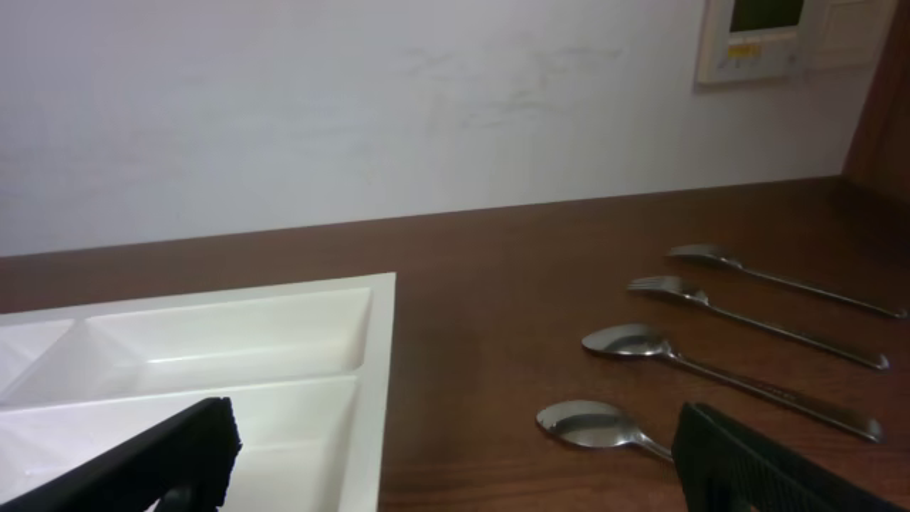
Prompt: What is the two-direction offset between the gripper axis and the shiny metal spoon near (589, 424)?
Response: right 91 mm, down 159 mm

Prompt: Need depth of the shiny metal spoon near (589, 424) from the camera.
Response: ~306 mm

